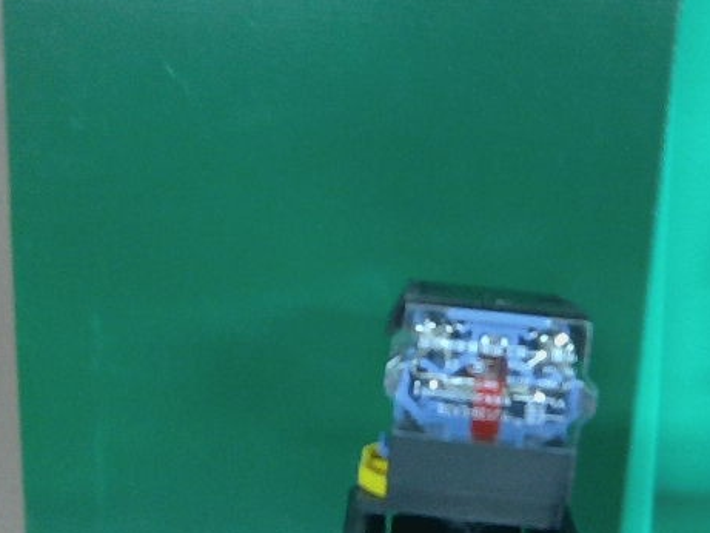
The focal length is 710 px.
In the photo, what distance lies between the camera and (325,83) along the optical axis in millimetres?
157

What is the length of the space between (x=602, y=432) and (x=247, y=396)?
0.289 ft

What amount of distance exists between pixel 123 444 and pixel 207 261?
0.049 meters

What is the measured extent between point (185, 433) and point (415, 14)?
0.110 meters

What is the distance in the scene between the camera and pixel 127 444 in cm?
17.2

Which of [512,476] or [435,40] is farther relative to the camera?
[435,40]

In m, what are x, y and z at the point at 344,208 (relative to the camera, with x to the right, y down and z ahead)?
(-0.002, -0.013, 0.162)

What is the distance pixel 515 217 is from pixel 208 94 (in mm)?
74

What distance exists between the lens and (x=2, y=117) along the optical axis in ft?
0.756

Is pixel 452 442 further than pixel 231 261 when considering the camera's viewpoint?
No

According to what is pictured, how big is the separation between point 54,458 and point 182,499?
31mm

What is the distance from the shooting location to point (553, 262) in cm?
16.6

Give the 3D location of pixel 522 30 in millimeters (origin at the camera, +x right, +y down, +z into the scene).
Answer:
(37, -52, 155)

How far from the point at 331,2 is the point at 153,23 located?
0.038 metres

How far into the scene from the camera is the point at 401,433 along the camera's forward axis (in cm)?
12.9

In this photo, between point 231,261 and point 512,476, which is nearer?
point 512,476

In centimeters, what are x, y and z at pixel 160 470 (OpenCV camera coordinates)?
(-4.6, 4.9, 17.4)

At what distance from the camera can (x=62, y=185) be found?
0.161 m

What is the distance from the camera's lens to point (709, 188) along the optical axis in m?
0.233

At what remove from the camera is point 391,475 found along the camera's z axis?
0.129 m

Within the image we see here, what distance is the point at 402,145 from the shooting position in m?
0.160
